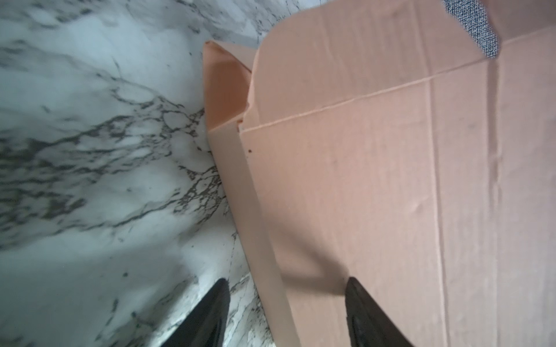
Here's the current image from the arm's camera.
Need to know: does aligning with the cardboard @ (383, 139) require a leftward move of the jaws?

nope

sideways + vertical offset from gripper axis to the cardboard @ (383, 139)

4cm right / 7cm up

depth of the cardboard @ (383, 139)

8cm

